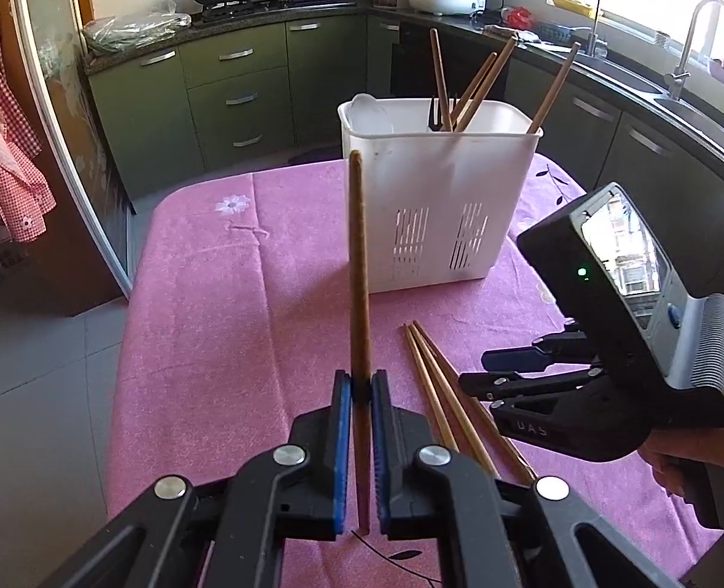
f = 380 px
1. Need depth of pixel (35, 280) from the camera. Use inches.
Roughly 51.3 in from the viewpoint.
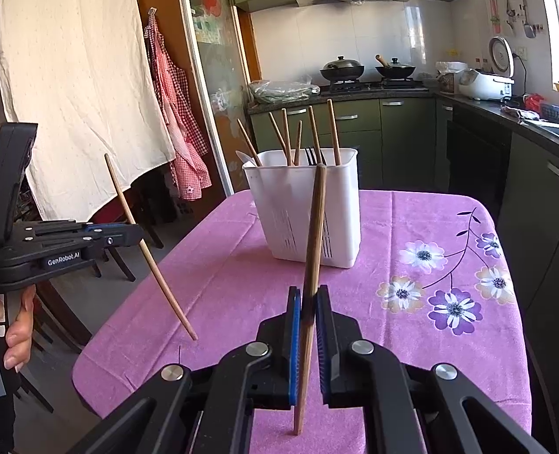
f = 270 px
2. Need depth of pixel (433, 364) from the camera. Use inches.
Roughly 8.6 in from the viewpoint.
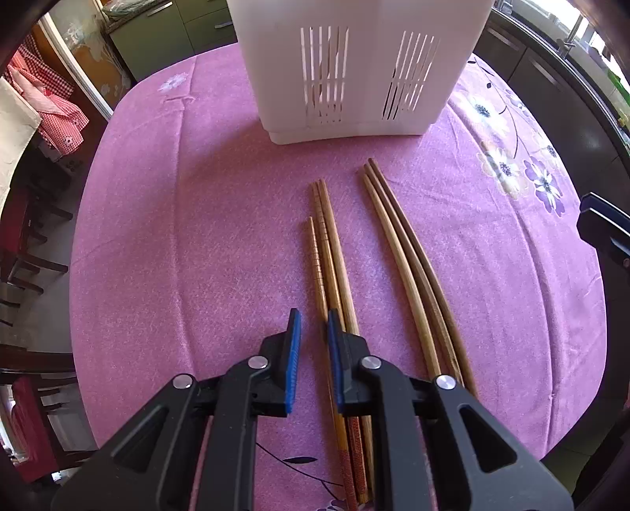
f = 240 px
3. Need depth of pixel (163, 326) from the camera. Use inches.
Roughly 5.4 in from the viewpoint.
